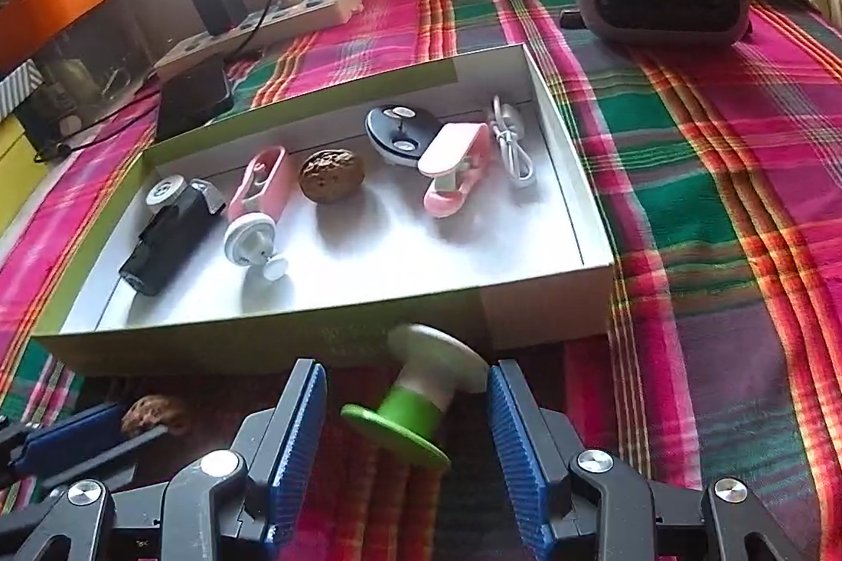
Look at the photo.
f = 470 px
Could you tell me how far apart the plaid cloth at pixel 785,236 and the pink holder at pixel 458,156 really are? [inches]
5.4 in

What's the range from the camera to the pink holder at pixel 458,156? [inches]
7.1 in

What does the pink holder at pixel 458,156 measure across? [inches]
1.0 in

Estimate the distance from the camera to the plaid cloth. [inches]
5.4 in

